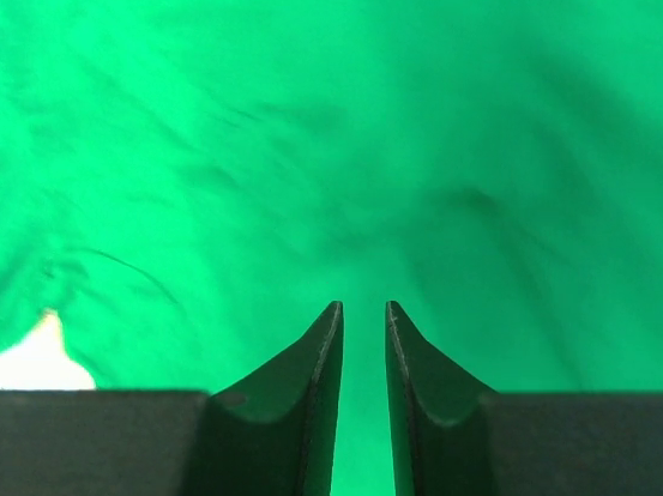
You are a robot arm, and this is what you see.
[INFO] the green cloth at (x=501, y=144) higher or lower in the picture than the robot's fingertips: higher
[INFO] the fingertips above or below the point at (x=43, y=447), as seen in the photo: above
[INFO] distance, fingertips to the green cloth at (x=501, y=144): 3.0 inches
